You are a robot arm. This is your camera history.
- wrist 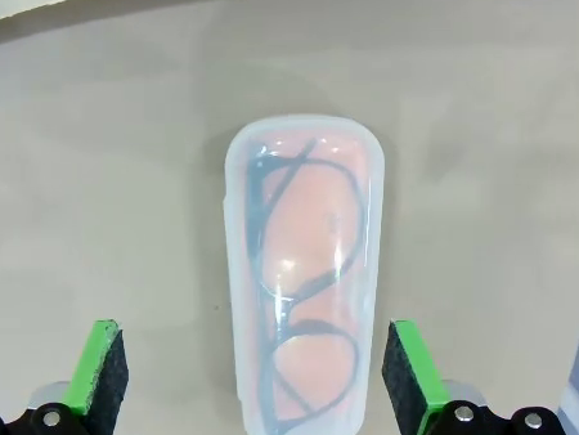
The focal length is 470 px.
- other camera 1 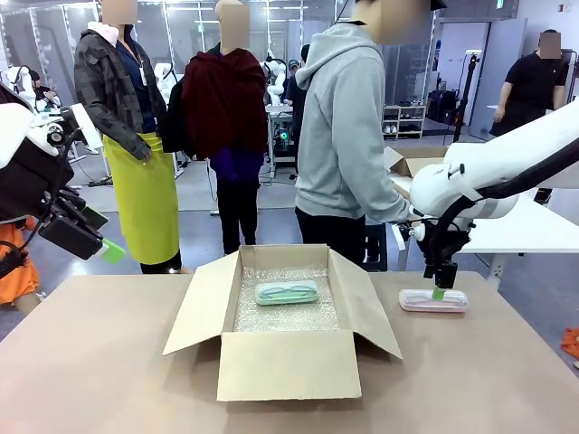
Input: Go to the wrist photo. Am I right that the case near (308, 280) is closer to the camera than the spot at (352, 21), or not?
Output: no
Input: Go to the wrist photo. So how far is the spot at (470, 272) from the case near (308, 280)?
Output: 8.2 cm
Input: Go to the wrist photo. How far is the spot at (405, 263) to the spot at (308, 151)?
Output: 7.2 cm
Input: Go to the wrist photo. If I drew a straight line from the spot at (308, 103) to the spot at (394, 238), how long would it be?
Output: 7.3 cm
